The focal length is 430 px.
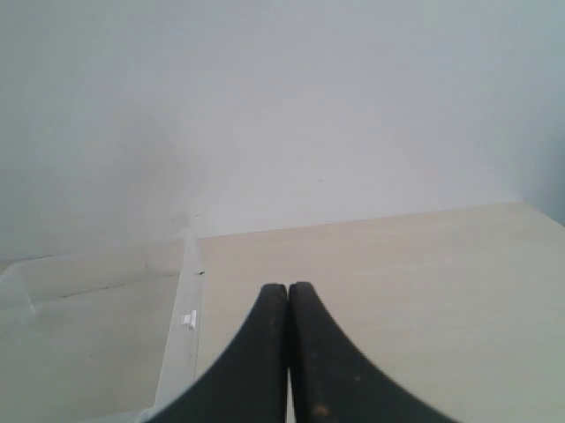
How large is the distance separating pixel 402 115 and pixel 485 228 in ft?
0.690

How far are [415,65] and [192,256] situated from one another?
0.393 m

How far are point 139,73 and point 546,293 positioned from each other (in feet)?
1.841

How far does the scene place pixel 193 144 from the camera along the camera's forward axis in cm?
62.5

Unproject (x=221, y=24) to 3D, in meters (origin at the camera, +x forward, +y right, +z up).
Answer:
(0.552, -0.076, 0.215)

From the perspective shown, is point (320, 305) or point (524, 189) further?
point (524, 189)

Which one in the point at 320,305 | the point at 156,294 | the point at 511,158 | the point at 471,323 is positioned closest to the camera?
the point at 320,305

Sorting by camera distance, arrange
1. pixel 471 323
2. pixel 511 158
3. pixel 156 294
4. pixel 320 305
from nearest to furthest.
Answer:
1. pixel 320 305
2. pixel 471 323
3. pixel 156 294
4. pixel 511 158

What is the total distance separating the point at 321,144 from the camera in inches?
25.10

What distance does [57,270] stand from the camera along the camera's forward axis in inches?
23.10

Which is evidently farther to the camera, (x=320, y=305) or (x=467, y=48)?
(x=467, y=48)

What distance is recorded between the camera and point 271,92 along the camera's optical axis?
596 millimetres

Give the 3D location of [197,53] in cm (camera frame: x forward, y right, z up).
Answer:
(56.7, -10.9, 18.3)

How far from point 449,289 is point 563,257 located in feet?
0.554

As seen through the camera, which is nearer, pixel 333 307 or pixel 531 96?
pixel 333 307

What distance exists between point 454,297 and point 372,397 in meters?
0.480

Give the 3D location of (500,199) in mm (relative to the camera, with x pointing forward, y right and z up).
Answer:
(700, 351, -9)

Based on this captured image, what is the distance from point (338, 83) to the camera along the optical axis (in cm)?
59.7

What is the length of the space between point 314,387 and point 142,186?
620mm

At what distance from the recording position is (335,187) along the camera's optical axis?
2.204 feet

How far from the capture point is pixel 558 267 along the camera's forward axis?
0.539 m

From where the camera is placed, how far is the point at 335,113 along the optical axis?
2.021 feet

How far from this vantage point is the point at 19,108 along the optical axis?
588 millimetres
